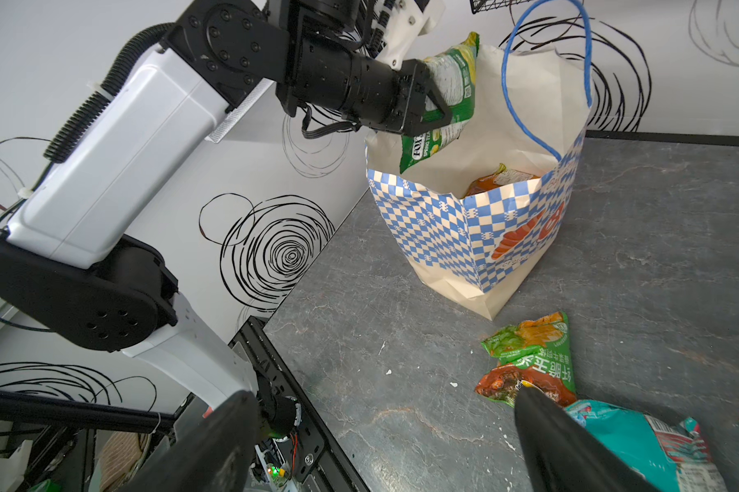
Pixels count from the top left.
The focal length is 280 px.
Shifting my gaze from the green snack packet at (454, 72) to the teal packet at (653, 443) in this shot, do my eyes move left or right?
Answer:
right
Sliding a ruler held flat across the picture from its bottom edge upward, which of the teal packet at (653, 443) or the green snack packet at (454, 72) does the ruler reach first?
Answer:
the teal packet
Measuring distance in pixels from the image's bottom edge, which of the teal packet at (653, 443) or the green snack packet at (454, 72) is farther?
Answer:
the green snack packet
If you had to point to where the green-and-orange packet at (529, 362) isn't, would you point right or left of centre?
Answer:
left
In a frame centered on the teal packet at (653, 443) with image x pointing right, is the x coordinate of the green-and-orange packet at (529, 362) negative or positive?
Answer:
negative
